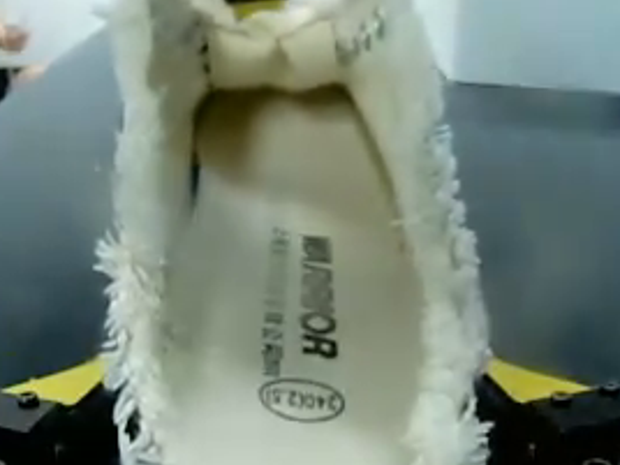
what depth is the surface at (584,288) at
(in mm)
161 mm

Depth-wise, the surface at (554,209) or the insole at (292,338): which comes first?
the insole at (292,338)

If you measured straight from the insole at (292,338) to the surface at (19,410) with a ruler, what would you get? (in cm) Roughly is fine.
6 cm

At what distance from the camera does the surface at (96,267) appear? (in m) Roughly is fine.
0.17 m

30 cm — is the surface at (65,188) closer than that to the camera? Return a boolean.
true

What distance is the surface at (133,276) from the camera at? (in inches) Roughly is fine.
4 in

